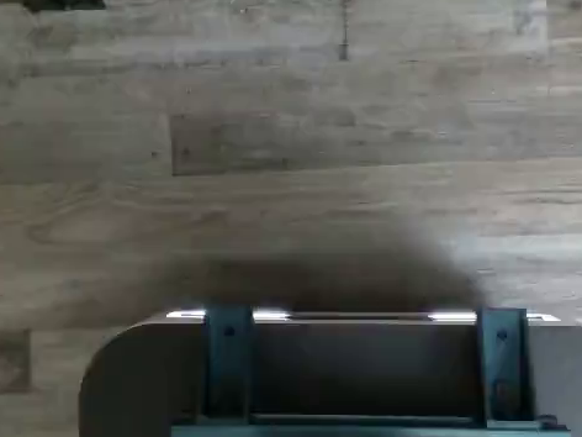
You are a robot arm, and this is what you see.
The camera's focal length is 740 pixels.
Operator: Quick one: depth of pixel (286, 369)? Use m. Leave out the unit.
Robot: 0.656
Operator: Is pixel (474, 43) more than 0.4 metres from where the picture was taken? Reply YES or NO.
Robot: YES.
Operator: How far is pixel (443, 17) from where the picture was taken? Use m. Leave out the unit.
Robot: 0.978
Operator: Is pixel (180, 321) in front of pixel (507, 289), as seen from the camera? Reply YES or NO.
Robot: YES.
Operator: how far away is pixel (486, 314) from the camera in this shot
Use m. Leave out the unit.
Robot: 0.624
